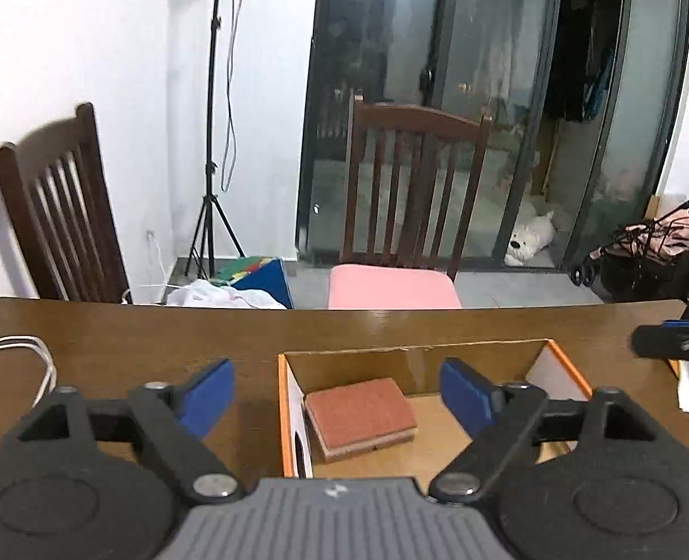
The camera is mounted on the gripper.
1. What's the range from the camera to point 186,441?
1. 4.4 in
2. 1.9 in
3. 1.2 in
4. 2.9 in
4.
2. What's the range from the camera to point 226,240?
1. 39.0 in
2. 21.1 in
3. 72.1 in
3.
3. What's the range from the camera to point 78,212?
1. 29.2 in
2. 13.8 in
1.
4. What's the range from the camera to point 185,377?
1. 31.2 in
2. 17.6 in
2.
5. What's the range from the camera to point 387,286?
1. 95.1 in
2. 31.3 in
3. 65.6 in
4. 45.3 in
4.
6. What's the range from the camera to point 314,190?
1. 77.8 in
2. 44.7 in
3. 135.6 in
1.
